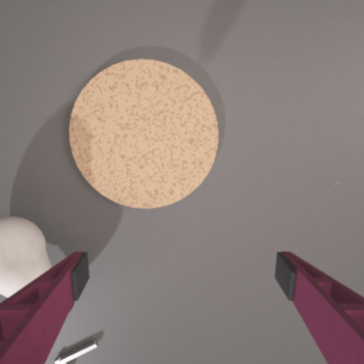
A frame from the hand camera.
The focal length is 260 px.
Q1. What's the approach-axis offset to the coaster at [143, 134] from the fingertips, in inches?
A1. Close to 1.9 in.

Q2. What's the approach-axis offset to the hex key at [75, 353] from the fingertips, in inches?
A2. Close to 2.1 in.

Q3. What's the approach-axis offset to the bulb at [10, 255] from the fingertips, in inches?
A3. Close to 0.6 in.

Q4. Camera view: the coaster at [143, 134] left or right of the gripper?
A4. Easy: left.

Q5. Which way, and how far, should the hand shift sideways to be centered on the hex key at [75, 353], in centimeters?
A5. About 8.1 cm to the left.

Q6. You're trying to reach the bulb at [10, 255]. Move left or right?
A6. My answer: left.

